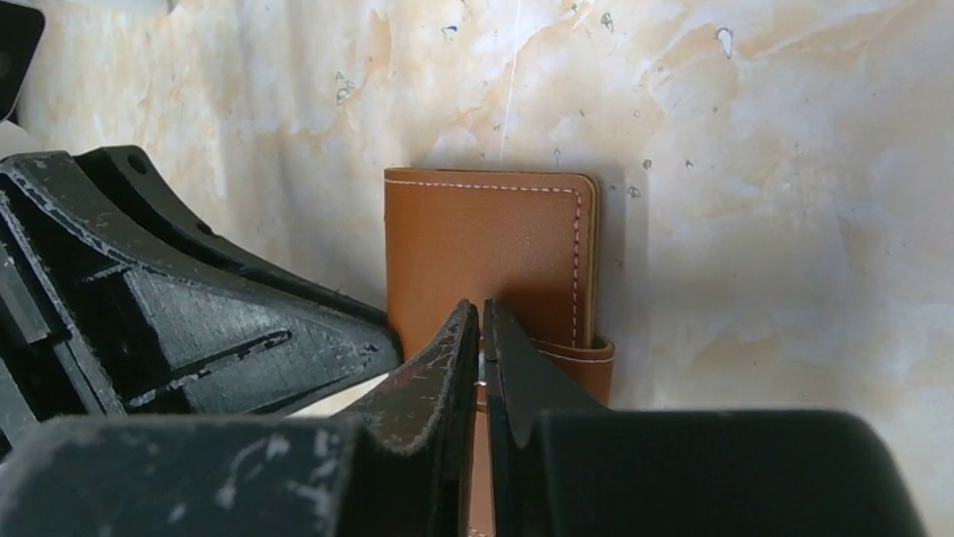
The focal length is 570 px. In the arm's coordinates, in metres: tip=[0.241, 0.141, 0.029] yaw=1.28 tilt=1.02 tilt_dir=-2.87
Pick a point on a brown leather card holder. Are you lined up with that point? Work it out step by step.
Brown leather card holder: at (492, 235)
Going straight down, the gripper lands at: (531, 300)
Gap right in the picture ≈ -0.003 m
Gap up in the picture ≈ 0.019 m
Picture right, in the arm's axes = (cos(yaw), sin(yaw)) = (cos(1.28), sin(1.28)) = (0.287, 0.958)
Picture up, in the arm's axes = (-sin(yaw), cos(yaw)) = (-0.958, 0.287)
Move = gap right × picture right + gap up × picture up = -0.003 × (0.287, 0.958) + 0.019 × (-0.958, 0.287) = (-0.019, 0.003) m
Goal = tip + move = (0.241, 0.141) + (-0.019, 0.003) = (0.222, 0.144) m
Distance to move = √((-0.019)² + 0.003²) = 0.019 m
Lined up (within 0.02 m)? 0.019 < 0.02, so yes
